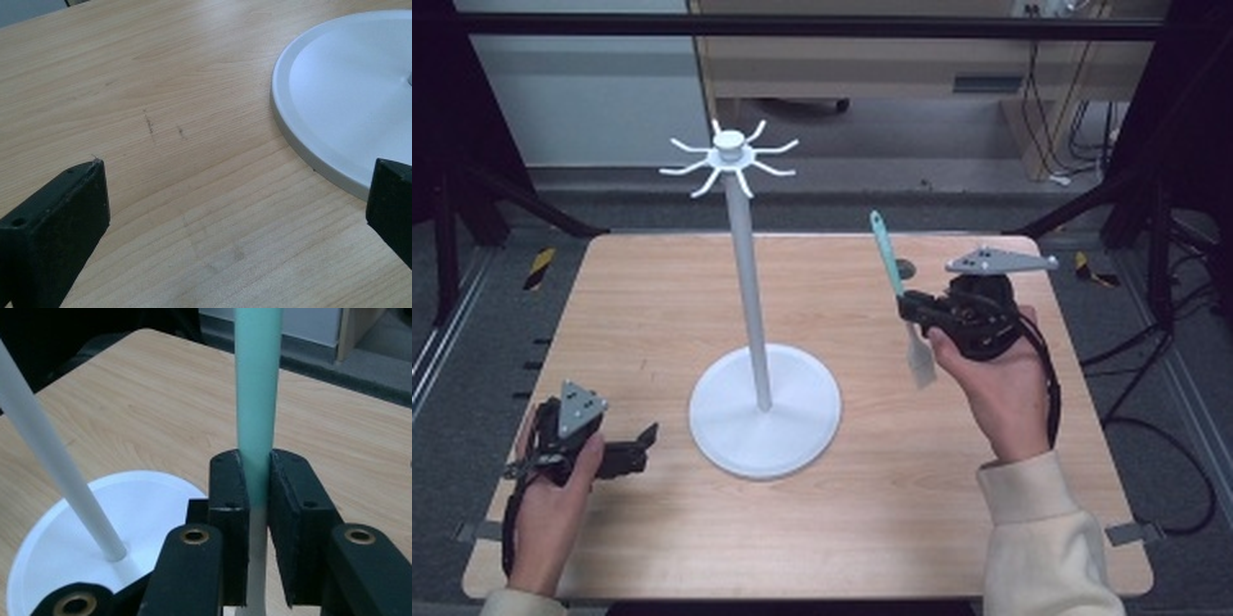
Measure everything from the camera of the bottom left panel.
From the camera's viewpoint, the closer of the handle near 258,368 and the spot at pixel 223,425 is the handle near 258,368.
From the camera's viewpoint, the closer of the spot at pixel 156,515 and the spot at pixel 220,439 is the spot at pixel 156,515.
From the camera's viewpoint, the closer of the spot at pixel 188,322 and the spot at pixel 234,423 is the spot at pixel 234,423.
